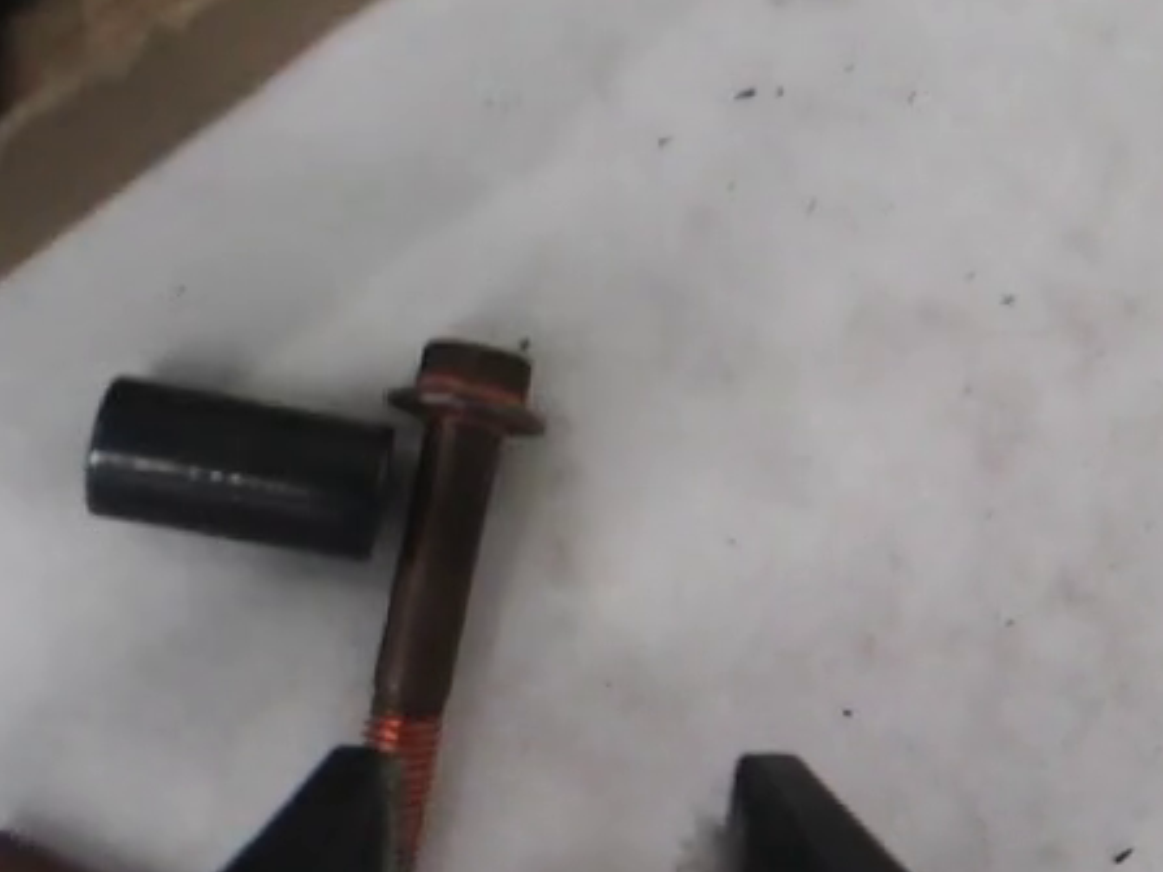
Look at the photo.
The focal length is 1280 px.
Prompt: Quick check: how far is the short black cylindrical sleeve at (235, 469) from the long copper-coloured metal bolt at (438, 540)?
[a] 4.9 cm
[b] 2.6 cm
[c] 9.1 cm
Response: [b] 2.6 cm

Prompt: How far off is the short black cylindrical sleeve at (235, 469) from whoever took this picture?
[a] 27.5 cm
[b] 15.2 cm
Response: [b] 15.2 cm

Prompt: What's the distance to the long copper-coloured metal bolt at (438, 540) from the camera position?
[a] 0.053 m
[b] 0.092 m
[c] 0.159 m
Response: [c] 0.159 m

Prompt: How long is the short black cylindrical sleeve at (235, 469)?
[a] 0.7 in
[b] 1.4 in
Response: [b] 1.4 in

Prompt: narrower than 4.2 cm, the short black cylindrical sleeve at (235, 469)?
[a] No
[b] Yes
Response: [b] Yes

